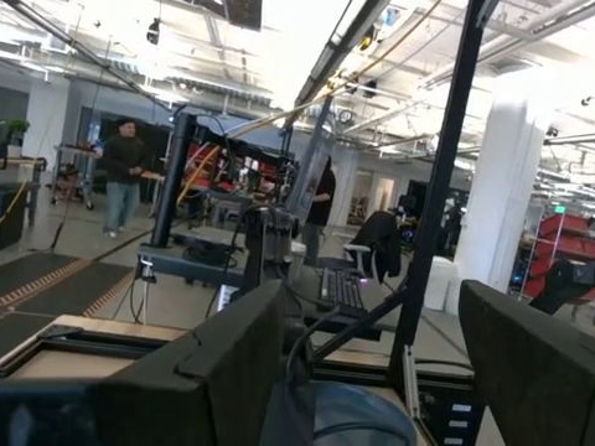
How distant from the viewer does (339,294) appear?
1.252 meters

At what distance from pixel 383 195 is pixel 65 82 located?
4.365m

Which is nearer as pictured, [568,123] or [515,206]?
[515,206]

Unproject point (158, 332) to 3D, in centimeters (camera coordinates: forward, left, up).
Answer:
(98.9, 33.0, -26.2)

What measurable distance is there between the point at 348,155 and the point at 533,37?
8.777 feet

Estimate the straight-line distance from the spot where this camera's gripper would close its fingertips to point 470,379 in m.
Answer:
1.006

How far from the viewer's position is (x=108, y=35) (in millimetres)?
5202

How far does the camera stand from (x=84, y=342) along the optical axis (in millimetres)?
881

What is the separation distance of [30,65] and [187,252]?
547.3 centimetres

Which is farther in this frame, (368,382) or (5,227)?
(5,227)

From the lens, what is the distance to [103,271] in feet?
12.793

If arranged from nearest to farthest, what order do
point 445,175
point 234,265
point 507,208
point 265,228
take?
point 265,228
point 445,175
point 234,265
point 507,208

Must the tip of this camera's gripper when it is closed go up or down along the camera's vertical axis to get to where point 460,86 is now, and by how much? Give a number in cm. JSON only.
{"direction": "up", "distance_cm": 31.4}

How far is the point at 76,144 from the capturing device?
549.2 cm

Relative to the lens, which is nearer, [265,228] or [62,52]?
[265,228]

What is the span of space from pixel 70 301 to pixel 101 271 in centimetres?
81.6

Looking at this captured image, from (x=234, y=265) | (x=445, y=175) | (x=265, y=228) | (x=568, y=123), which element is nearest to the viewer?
(x=265, y=228)

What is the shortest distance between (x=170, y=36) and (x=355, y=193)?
3.105 metres

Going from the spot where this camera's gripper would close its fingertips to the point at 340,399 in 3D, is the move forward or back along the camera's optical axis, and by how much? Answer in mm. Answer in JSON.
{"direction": "forward", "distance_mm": 680}

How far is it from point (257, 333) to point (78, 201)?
6.196m

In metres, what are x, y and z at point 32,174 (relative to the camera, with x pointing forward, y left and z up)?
(4.397, 2.712, 0.503)

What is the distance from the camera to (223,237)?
1.378 metres

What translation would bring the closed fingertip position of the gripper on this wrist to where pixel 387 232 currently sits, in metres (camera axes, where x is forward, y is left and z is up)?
(3.368, -0.773, -0.062)

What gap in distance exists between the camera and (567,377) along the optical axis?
59 mm

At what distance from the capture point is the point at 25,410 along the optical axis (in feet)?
0.125

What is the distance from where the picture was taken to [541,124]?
3.832 metres

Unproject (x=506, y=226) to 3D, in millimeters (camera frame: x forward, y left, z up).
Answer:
(3840, -2098, -31)
